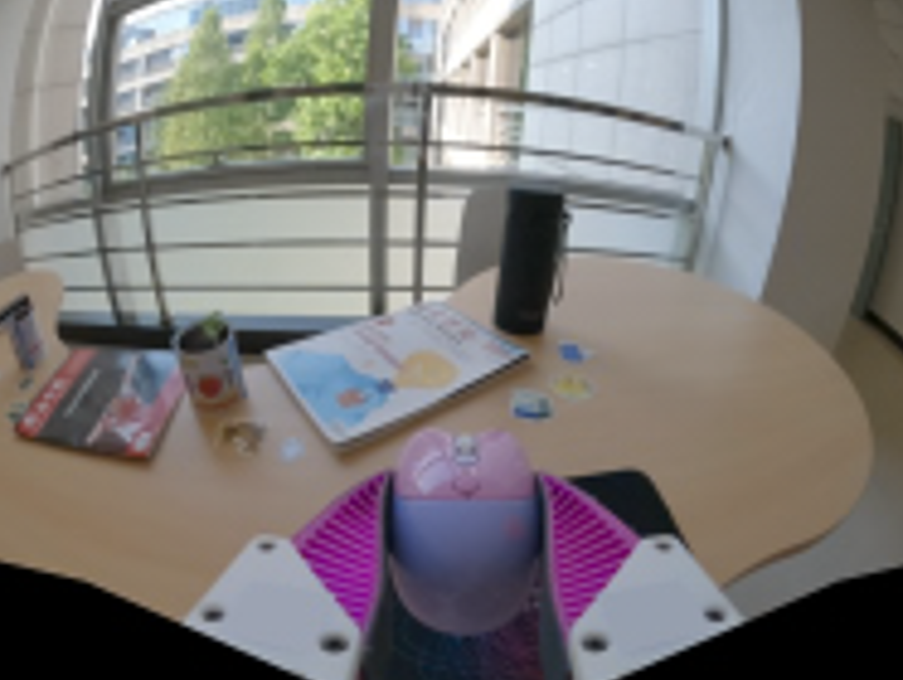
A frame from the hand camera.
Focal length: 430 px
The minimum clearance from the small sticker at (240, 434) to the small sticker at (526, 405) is 27.1 centimetres.
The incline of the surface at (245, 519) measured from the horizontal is 0°.
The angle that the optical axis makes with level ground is 31°.
